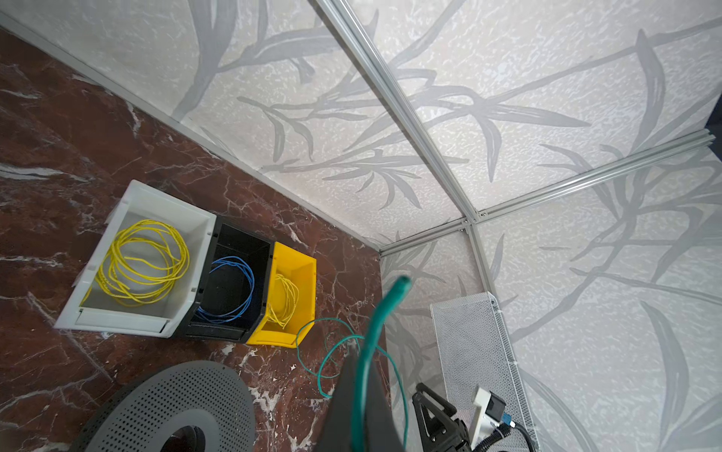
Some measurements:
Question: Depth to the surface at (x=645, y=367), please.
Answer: Roughly 57.1 centimeters.

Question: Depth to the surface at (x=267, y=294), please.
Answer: Roughly 47.4 centimeters.

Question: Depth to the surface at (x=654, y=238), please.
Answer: Roughly 63.3 centimeters.

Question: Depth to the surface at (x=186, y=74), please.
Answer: Roughly 46.5 centimeters.

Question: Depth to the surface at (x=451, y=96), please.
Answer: Roughly 53.1 centimeters.

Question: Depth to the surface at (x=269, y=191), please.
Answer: Roughly 66.3 centimeters.

